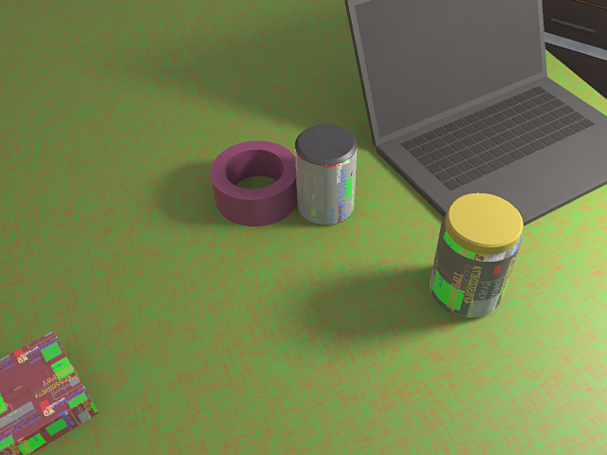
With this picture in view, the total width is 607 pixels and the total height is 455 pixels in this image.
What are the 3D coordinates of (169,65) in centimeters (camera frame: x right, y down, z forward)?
(-22.6, -27.3, 105.7)

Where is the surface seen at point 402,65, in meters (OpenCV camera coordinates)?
(0.137, -0.223, 0.866)

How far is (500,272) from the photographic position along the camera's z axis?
2.097 ft

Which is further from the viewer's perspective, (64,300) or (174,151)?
(174,151)

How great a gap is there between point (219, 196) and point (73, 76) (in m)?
0.431

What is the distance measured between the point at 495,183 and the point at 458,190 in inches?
2.04

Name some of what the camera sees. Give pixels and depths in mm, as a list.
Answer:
- can (325,173): 729 mm
- jar (475,254): 623 mm
- laptop (474,103): 942 mm

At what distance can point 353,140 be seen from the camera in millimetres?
741

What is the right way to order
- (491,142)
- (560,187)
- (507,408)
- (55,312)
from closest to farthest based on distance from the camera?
(507,408) → (55,312) → (560,187) → (491,142)

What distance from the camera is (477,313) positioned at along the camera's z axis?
0.687 meters

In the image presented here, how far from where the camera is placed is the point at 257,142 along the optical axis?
2.755 ft

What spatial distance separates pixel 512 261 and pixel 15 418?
0.510 m

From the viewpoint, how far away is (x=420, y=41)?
0.867 meters

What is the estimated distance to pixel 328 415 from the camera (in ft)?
2.049

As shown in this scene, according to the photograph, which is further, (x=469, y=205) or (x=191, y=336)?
(x=191, y=336)

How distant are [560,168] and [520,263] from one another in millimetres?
178

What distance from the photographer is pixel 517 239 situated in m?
0.620

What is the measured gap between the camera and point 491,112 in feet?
3.047
